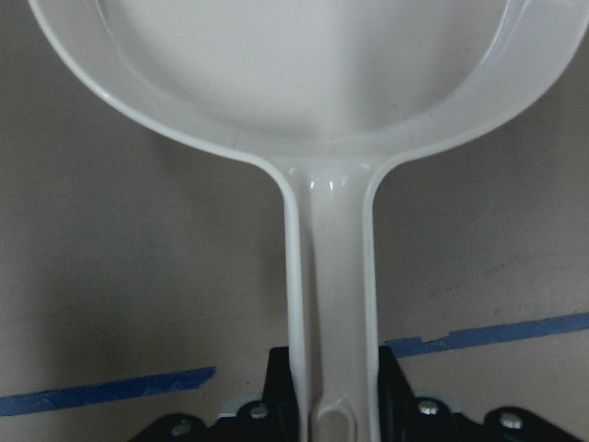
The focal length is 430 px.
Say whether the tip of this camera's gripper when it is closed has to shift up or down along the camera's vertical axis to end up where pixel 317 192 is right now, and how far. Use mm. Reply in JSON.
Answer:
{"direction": "up", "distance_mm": 68}

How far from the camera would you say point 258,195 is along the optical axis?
0.218 meters

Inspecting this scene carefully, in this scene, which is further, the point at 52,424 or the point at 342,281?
the point at 52,424

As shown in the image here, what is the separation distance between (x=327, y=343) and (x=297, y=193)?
0.053m

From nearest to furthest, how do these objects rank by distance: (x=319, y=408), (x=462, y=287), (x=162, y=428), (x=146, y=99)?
(x=162, y=428) → (x=319, y=408) → (x=146, y=99) → (x=462, y=287)

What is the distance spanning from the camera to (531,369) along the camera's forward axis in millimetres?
242

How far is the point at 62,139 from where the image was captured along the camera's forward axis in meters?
0.204

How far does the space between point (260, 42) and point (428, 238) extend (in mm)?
133

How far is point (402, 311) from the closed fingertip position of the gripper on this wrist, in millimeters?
84

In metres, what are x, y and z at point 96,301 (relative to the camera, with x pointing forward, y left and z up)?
(0.209, 0.098, -0.039)

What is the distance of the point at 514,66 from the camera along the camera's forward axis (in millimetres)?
184

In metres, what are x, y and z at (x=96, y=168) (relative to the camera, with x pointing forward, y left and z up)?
(0.207, 0.097, 0.026)

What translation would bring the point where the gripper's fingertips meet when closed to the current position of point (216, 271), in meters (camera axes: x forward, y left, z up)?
(0.056, 0.053, 0.033)

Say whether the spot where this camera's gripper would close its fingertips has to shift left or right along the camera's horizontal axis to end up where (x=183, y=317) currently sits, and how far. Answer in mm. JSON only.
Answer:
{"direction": "left", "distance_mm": 69}

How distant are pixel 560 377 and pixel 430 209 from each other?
126 mm

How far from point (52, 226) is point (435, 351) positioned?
207 millimetres

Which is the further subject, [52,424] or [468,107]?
[52,424]

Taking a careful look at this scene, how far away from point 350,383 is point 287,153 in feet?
0.339

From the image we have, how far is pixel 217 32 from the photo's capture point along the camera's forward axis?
0.657ft

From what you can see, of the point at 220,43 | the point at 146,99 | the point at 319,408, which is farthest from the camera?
the point at 220,43

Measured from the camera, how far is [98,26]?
0.589ft

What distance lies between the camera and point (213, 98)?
0.661 ft

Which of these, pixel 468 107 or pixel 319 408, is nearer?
pixel 319 408

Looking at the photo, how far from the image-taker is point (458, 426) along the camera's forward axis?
0.107m

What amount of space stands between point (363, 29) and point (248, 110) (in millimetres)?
69

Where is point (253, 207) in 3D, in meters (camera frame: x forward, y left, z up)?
(0.217, 0.022, 0.008)

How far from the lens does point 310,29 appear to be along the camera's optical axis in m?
0.206
